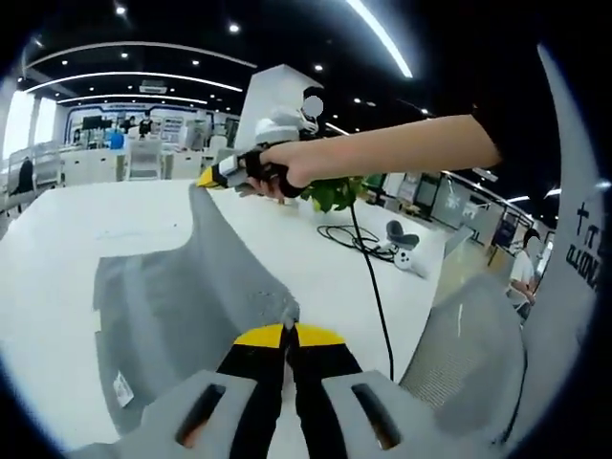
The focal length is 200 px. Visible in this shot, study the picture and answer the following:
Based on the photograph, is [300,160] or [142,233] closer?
[300,160]

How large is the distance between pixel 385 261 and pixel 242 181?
1.727ft

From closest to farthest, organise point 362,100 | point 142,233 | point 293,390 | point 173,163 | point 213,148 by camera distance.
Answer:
1. point 293,390
2. point 142,233
3. point 173,163
4. point 213,148
5. point 362,100

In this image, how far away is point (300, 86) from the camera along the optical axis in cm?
304.9

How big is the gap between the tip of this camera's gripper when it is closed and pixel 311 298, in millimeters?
261

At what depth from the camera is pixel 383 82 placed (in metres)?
2.719

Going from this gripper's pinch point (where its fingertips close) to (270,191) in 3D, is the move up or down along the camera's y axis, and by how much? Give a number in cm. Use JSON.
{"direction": "up", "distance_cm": 11.1}

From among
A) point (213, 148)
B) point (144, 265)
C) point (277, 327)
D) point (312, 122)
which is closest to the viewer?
point (277, 327)

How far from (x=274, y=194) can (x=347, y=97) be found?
182.11 inches

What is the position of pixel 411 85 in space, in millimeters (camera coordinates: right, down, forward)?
(2005, -2569, 2439)

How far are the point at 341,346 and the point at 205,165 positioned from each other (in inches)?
116.83

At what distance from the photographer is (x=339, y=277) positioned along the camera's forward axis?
46.5cm

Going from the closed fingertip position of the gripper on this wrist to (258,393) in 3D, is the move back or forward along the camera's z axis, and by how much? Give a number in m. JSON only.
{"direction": "back", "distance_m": 0.073}

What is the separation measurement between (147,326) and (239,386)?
24.9 centimetres

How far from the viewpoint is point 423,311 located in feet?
1.299

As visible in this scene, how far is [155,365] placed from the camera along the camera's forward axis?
0.149m

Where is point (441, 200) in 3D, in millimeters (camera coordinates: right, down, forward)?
(4518, -986, 5158)

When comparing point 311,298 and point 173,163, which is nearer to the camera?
point 311,298

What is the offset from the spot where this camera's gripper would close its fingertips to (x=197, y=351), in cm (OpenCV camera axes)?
(-11.9, 9.4, 6.8)

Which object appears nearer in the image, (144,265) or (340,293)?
(144,265)

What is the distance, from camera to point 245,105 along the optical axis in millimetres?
3458

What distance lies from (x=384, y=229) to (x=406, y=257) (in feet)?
1.496

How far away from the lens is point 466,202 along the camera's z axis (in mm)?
4586

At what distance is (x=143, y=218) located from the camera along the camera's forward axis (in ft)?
1.533

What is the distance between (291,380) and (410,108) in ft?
15.548

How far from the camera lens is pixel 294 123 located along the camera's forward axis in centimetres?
28.9

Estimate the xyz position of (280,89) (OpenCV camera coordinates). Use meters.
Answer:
(-0.292, -2.427, 2.836)
